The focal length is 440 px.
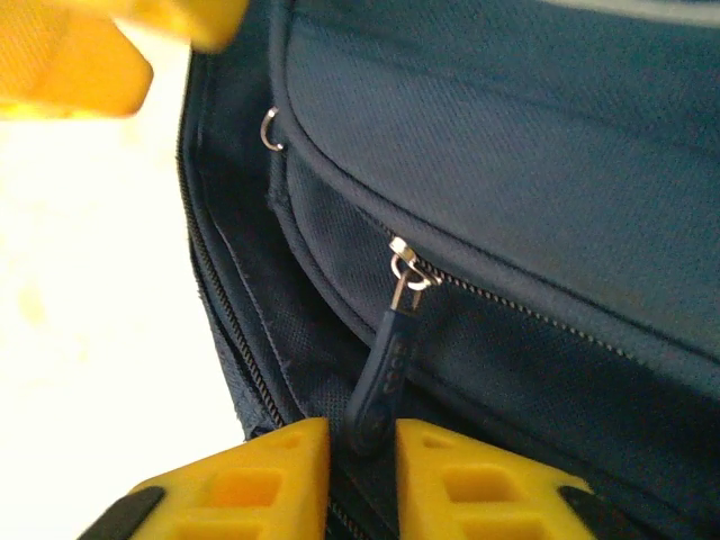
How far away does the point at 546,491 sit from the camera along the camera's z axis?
6.2 centimetres

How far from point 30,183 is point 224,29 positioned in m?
0.23

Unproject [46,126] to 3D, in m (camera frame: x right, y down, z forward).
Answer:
(-0.166, -0.079, 0.232)

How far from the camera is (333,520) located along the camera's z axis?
88mm

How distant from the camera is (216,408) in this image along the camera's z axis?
0.17 m

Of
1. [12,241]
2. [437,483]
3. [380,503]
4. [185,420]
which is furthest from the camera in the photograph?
[12,241]

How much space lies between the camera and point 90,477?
0.612ft

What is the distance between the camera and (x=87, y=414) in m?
0.19

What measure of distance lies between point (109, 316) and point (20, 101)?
125 millimetres

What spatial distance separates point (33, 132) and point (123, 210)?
8.4 centimetres

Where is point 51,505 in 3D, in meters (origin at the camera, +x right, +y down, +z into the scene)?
(-0.134, 0.100, 0.190)

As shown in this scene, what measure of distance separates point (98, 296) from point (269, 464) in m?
0.17

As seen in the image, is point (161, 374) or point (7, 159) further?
point (7, 159)

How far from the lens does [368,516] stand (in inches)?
3.44

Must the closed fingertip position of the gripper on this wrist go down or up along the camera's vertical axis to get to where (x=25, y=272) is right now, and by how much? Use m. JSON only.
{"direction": "up", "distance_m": 0.036}

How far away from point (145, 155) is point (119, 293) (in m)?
0.07

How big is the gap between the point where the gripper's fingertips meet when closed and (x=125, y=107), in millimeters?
97

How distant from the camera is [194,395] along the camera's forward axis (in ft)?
0.58

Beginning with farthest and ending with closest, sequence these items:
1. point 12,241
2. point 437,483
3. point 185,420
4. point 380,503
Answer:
point 12,241, point 185,420, point 380,503, point 437,483

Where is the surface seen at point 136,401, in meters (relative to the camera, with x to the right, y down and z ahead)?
(-0.095, 0.053, 0.186)

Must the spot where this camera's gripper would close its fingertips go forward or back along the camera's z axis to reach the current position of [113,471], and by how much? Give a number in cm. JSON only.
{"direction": "forward", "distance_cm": 9.0}

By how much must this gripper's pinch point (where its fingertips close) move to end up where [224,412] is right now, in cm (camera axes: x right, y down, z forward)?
(-5.4, 1.8, 7.9)

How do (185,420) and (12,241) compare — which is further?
(12,241)

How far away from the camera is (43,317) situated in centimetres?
21.0

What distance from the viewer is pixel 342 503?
8.7 centimetres

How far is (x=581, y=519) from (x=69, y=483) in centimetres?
21.2

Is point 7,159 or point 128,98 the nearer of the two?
point 128,98
